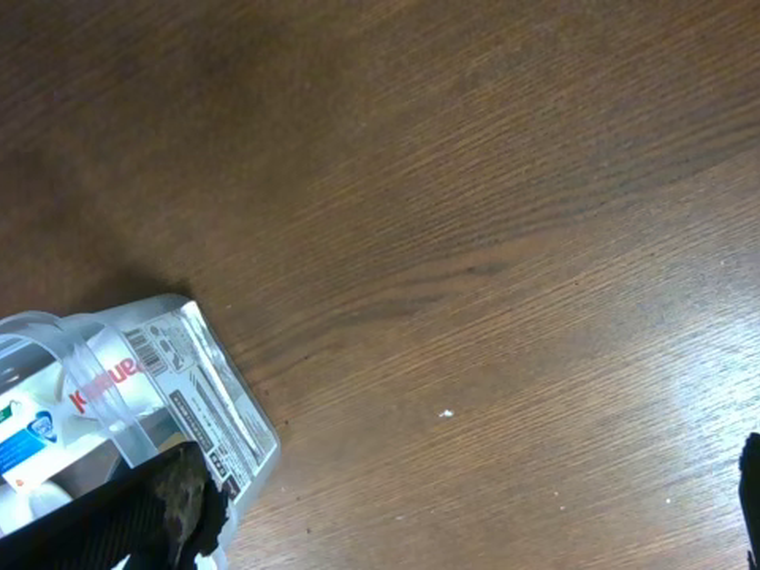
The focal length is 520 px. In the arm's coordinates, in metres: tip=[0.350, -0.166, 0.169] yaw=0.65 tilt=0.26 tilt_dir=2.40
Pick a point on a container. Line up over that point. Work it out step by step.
Container: pixel (87, 388)
Where the gripper would land: (472, 290)
Offset right in the image ≈ -0.139 m
Offset up in the image ≈ -0.021 m
Image right, in the arm's axes = (cos(yaw), sin(yaw)) = (cos(0.65), sin(0.65)) = (0.796, 0.605)
Image up, in the arm's axes = (-sin(yaw), cos(yaw)) = (-0.605, 0.796)
Move = offset right × image right + offset up × image up = -0.139 × (0.796, 0.605) + (-0.021) × (-0.605, 0.796) = (-0.098, -0.101) m
New position = tip + move = (0.350, -0.166) + (-0.098, -0.101) = (0.252, -0.267) m
Length of the move = √((-0.098)² + (-0.101)²) = 0.141 m
Lined up to begin with (within 0.02 m)? 0.141 ≥ 0.02, so no
